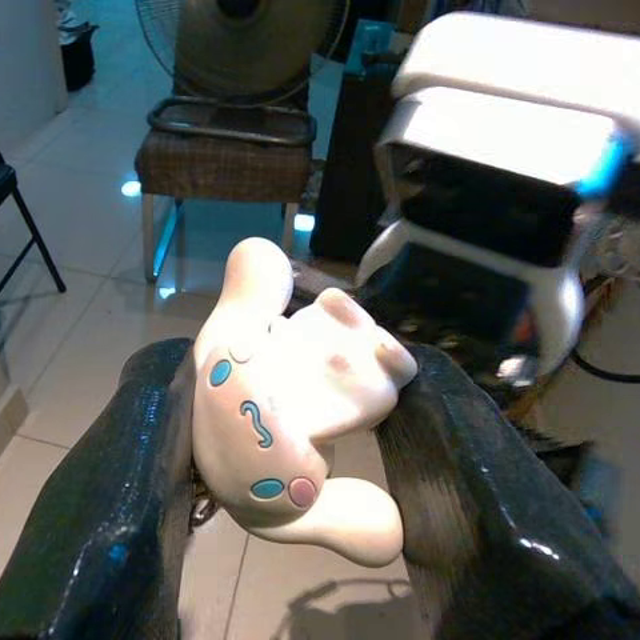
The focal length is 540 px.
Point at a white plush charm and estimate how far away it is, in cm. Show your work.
Pixel: (284, 386)
Opposite edges: (195, 392), (393, 409)
Size in pixels = √((393 - 195)² + (409 - 392)²) = 199 px
Real size ≈ 3.1 cm
Distance from the camera = focal length × real size / size in pixels = 540 × 3.1 / 199 = 8.4 cm
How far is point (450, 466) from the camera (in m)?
0.067
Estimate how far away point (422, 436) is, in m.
0.077
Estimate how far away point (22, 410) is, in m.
1.029
